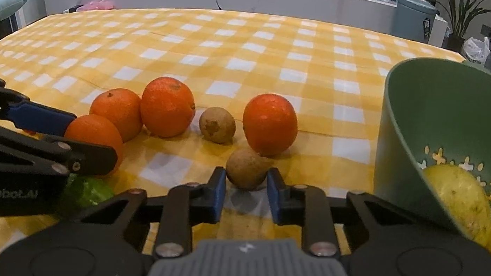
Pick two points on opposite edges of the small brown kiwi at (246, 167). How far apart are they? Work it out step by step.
Actual size ≈ 2.5 cm
Opposite edges: (236, 186), (256, 153)
Size in pixels = √((256 - 236)² + (186 - 153)²) = 39 px
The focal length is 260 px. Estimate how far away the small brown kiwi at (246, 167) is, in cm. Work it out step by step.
Depth = focal length · actual size / size in pixels = 260 · 2.5 / 39 = 16.7 cm
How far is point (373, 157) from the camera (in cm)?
18.1
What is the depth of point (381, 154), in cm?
11.5
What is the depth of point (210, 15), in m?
0.482
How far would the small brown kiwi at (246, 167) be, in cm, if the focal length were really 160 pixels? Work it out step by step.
Depth = focal length · actual size / size in pixels = 160 · 2.5 / 39 = 10.3 cm
